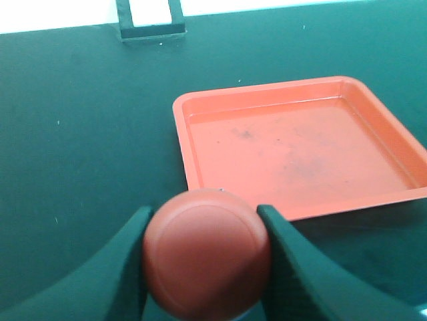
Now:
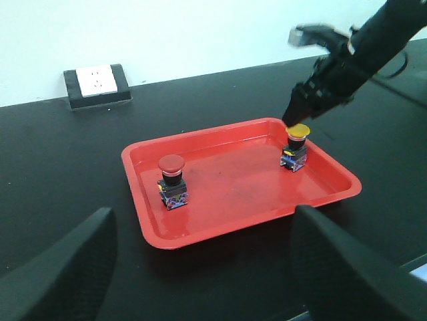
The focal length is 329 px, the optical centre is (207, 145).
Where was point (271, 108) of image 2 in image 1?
[345, 61]
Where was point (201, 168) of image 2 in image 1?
[257, 131]
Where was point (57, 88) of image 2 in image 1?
[108, 11]
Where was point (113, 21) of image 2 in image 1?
out of view
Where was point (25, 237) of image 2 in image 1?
[73, 186]
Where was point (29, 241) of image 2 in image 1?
[76, 192]
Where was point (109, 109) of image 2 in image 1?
[161, 43]
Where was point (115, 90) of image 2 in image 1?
[169, 21]
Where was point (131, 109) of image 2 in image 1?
[184, 45]
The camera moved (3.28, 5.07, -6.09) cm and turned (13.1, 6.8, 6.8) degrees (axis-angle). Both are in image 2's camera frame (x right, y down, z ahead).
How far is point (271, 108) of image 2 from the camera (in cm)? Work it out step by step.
Same point in image 1: (345, 61)
Lens distortion: small
With the camera's turn undone = (345, 61) rotated by (-13.1, -6.8, -6.8) degrees = (291, 127)
Shift in x = 291 - 271 = 20 px
Pixels from centre = 291 - 207 = 84 px
Depth = (focal length * move right - pixels from centre * move ahead) / shift = (329 * 3.28 - 84 * (-6.09)) / 20 = (1079.12 - (-511.56)) / 20 = 1590.68 / 20 = 79.5 cm
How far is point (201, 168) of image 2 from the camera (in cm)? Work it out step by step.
Same point in image 1: (257, 131)
Lens distortion: small
With the camera's turn undone = (257, 131) rotated by (-13.1, -6.8, -6.8) degrees = (220, 203)
Shift in y = 203 - 168 = 35 px
Pixels from centre = 203 - 145 = 58 px
Depth = (focal length * move down - pixels from centre * move ahead) / shift = (329 * 5.07 - 58 * (-6.09)) / 35 = (1668.03 - (-353.22)) / 35 = 2021.25 / 35 = 57.8 cm
